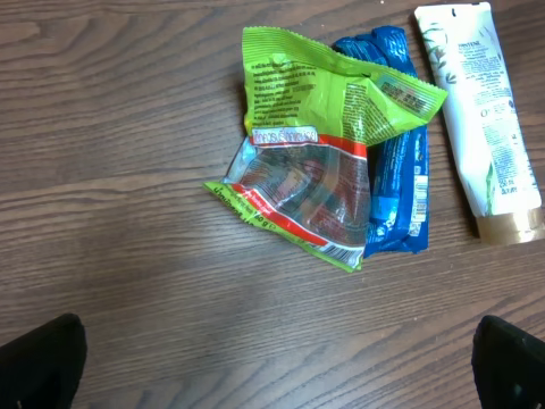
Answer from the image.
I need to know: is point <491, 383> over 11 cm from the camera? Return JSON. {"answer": false}
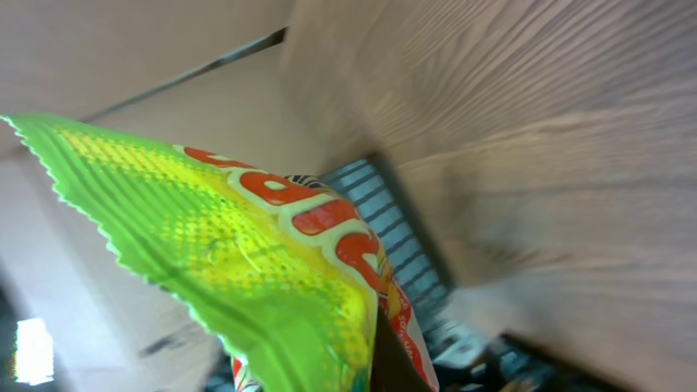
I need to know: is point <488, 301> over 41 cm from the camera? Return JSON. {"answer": true}
